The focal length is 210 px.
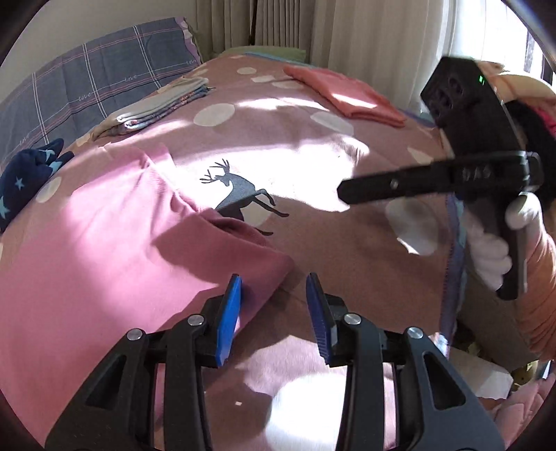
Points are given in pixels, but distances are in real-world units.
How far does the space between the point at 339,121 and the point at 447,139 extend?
0.643 feet

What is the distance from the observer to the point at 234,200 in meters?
0.197

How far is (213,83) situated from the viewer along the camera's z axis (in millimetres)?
547

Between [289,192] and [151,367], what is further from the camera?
[289,192]

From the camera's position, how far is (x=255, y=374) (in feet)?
0.341

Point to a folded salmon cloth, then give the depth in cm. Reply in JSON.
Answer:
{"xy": [347, 93], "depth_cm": 35.1}

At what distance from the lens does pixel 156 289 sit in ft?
0.421

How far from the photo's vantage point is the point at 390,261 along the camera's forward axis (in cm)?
15.8

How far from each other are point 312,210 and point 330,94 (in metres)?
0.275

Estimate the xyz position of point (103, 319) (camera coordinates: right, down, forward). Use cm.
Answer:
(-12.5, 6.8, 10.6)

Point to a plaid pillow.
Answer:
(87, 79)

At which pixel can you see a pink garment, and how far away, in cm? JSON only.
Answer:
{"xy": [104, 249], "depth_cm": 14.8}

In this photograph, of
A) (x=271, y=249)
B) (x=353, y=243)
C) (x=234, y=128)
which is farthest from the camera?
(x=234, y=128)

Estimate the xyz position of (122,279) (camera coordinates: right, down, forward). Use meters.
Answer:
(-0.116, 0.041, 0.127)

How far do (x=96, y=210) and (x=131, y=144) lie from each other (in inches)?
6.06

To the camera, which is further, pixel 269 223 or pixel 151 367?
pixel 269 223

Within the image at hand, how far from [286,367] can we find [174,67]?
1275mm

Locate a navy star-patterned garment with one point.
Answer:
[27,173]

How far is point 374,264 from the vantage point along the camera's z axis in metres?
0.156

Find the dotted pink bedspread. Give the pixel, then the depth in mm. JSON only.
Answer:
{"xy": [312, 229], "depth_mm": 179}

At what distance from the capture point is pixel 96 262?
138 mm

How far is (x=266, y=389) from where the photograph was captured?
0.098 m
